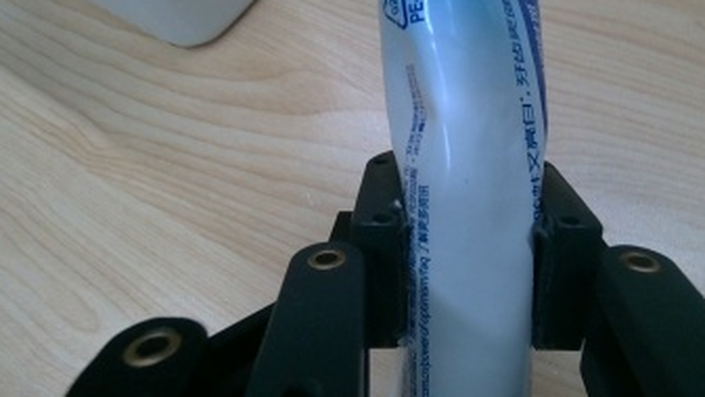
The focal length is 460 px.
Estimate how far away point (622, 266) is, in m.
0.073
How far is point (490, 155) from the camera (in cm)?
7.6
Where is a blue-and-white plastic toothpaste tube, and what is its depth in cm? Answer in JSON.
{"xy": [469, 132], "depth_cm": 7.5}
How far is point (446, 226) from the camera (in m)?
0.078
